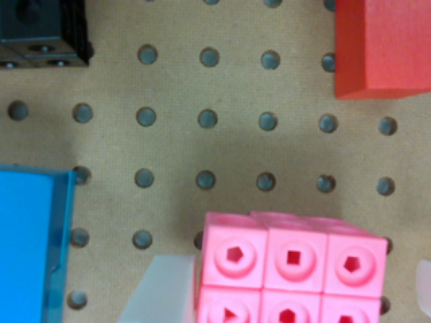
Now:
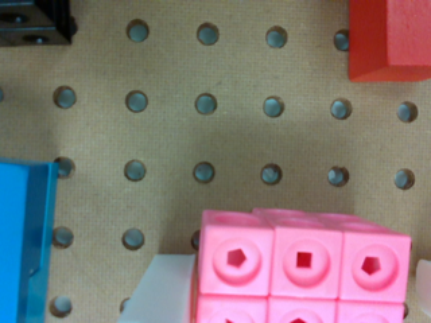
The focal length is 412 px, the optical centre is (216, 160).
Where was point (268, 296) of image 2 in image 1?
[262, 288]
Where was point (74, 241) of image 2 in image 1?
[90, 241]
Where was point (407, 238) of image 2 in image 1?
[384, 241]
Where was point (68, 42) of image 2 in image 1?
[85, 64]
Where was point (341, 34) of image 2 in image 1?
[328, 56]
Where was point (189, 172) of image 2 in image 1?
[192, 180]
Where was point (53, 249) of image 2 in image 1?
[71, 248]
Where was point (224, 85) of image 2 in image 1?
[224, 102]
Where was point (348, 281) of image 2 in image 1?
[331, 277]
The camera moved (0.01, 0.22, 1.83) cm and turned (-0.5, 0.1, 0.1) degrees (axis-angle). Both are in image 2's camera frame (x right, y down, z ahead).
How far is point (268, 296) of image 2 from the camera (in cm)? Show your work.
Same point in image 1: (262, 288)
Lens distortion: small
Without the rotation = (262, 288) rotated by (0.5, -0.1, -0.1) degrees = (261, 284)
Shift in y = 284 - 296 = -12 px
Pixels from centre = 284 - 160 = 124 px
Depth = (focal length × move down - pixels from centre × move ahead) / shift = (412 × 0.22 - 124 × 1.83) / (-12) = (90.64 - 226.92) / (-12) = -136.28 / (-12) = 11.4 cm
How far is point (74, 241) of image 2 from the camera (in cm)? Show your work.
Same point in image 1: (90, 241)
Lens distortion: small
Without the rotation = (90, 241) rotated by (0.5, -0.1, -0.1) degrees = (90, 238)
Shift in x = 90 - 74 = 16 px
Pixels from centre = 90 - 216 = -126 px
Depth = (focal length × move right - pixels from centre × move ahead) / shift = (412 × 0.01 - (-126) × 1.83) / 16 = (4.12 - (-230.58)) / 16 = 234.7 / 16 = 14.7 cm
